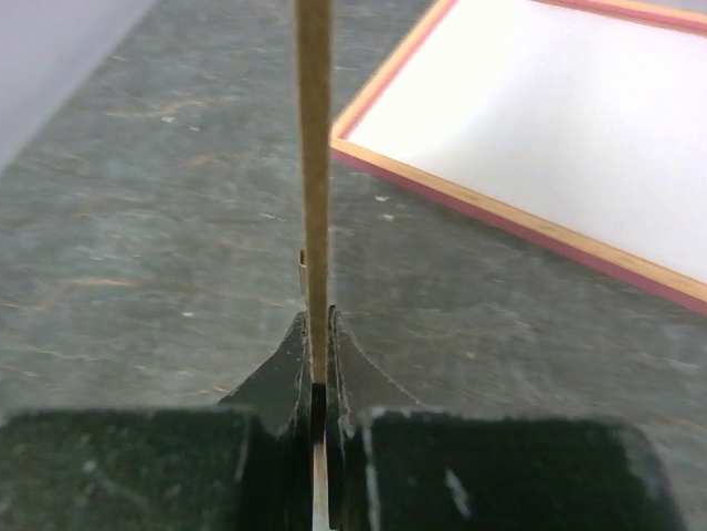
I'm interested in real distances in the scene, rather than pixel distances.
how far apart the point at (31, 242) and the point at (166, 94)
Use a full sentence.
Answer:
The distance of the point at (31, 242) from the point at (166, 94) is about 25.7 centimeters.
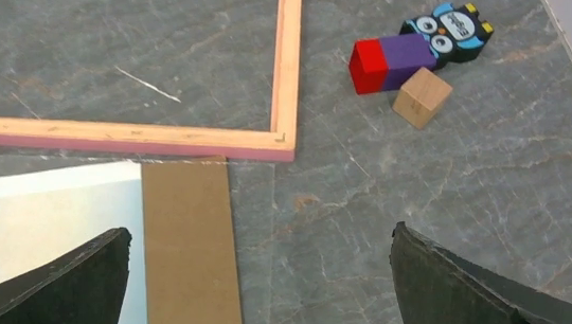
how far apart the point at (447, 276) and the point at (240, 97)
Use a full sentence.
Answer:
The distance of the point at (447, 276) from the point at (240, 97) is about 30.2 centimeters.
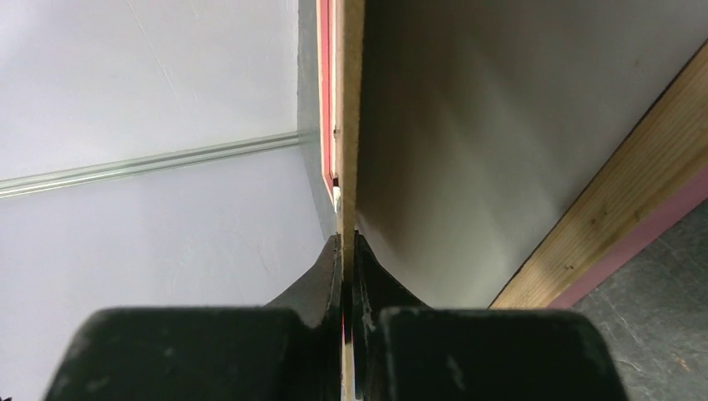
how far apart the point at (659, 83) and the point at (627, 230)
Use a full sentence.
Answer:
The distance of the point at (659, 83) from the point at (627, 230) is about 4.3 centimeters.
